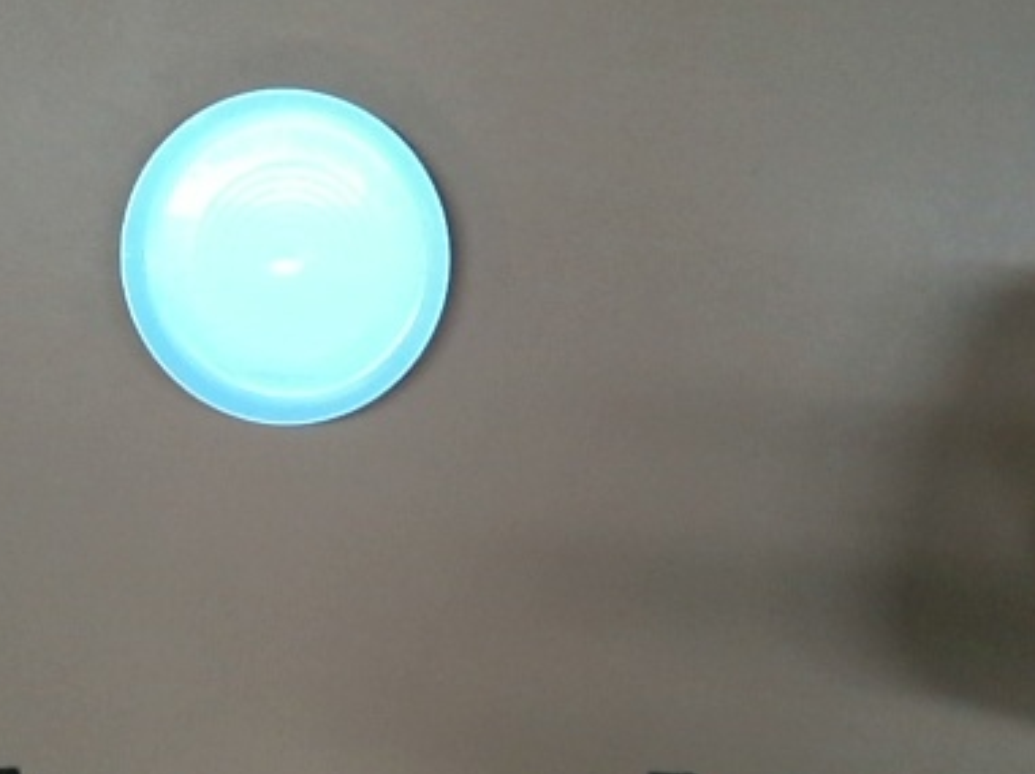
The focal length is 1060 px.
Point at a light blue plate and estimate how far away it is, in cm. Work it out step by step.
Pixel: (286, 248)
Opposite edges: (167, 139), (404, 375)
Apparent size = √((404 − 167)² + (375 − 139)²) = 334 px
Physical size ≈ 18.5 cm
Depth = focal length × physical size ÷ apparent size = 1060 × 18.5 ÷ 334 = 58.7 cm
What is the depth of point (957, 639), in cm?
61.6
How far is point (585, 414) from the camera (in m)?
0.609
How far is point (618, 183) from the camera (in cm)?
58.7
